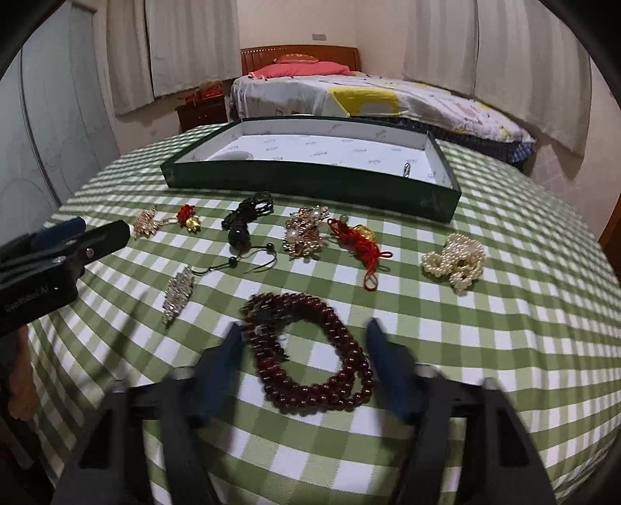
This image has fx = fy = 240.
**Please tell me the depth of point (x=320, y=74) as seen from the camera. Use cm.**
around 161.0 centimeters

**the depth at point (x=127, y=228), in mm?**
around 125 millimeters

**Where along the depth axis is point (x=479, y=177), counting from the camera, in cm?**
around 26.5 centimeters

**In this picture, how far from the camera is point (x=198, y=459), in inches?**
around 1.6 inches

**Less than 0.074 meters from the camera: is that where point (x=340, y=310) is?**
no

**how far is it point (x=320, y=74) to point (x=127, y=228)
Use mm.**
around 2263 millimeters

